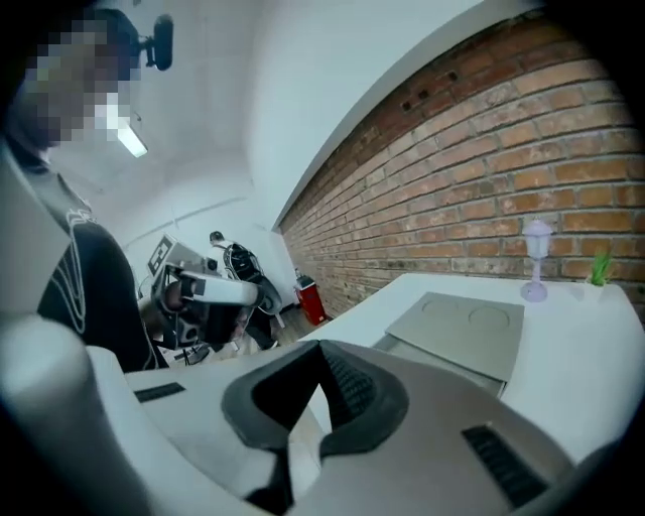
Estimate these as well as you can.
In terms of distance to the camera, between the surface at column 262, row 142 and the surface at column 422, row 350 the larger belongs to the surface at column 262, row 142.
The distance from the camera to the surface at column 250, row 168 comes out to 2.11 m.
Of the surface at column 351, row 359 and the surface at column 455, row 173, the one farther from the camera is the surface at column 455, row 173.
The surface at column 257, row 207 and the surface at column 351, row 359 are 2.55 m apart.
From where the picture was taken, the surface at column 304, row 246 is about 1.65 m away.
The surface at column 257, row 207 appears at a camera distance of 2.22 m.
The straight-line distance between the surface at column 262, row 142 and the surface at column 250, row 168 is 1.07 m.
